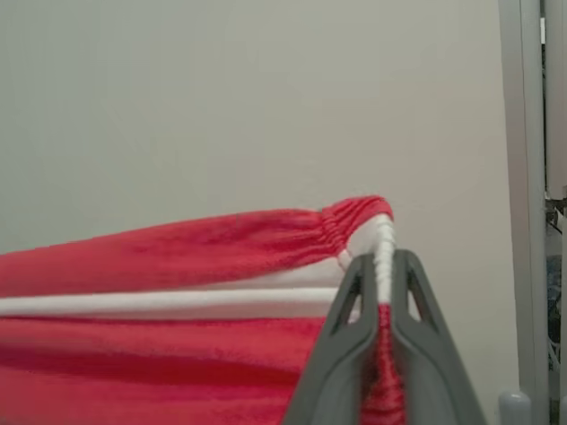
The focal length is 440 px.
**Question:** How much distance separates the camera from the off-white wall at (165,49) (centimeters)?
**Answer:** 54.0 cm

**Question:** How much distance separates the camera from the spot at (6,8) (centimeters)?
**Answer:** 63.5 cm

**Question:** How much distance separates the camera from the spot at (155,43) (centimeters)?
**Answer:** 54.2 cm

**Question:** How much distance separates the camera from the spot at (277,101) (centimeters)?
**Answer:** 49.2 cm

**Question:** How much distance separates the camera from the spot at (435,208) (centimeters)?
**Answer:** 44.2 cm

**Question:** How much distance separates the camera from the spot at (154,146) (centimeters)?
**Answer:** 60.8 cm

